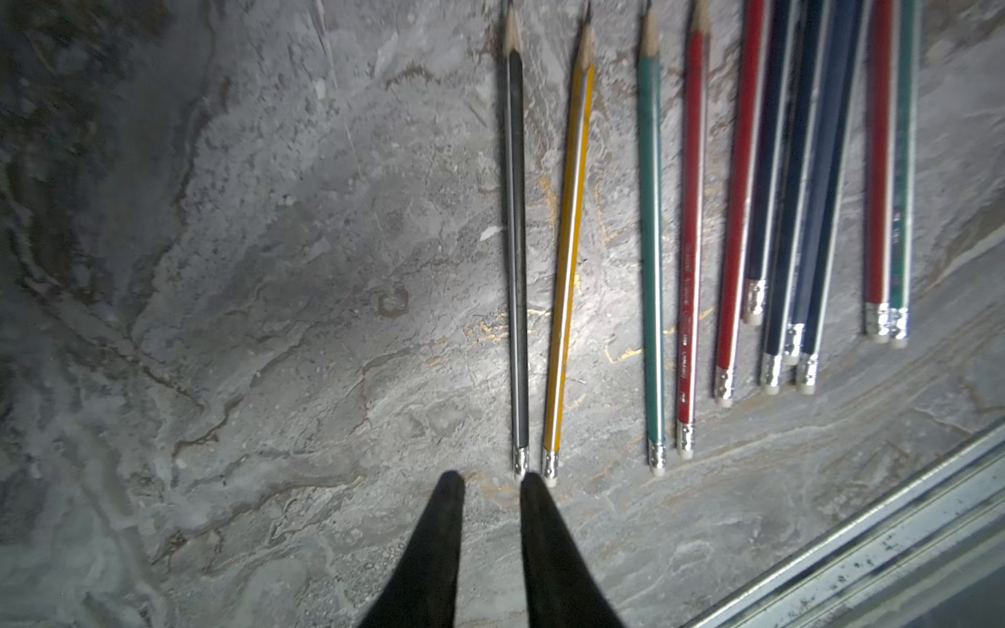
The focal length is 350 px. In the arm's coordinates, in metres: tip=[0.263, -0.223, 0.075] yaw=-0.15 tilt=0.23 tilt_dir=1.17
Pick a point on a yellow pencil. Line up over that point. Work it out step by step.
Yellow pencil: pixel (584, 59)
Spot straight below the gripper: (486, 377)
Offset right in the picture: about 0.036 m
Offset up in the picture: about 0.118 m
Picture right, in the arm's axes = (cos(yaw), sin(yaw)) = (cos(-0.15), sin(-0.15)) = (0.989, -0.149)
Picture up, in the arm's axes = (-sin(yaw), cos(yaw)) = (0.149, 0.989)
Move = offset right * picture right + offset up * picture up = 0.036 * (0.989, -0.149) + 0.118 * (0.149, 0.989) = (0.053, 0.111) m
New position = tip + move = (0.263, -0.223) + (0.053, 0.111) = (0.316, -0.112) m
Length of the move = sqrt(0.053^2 + 0.111^2) = 0.123 m
Lined up already (within 0.02 m)? 0.123 >= 0.02, so no
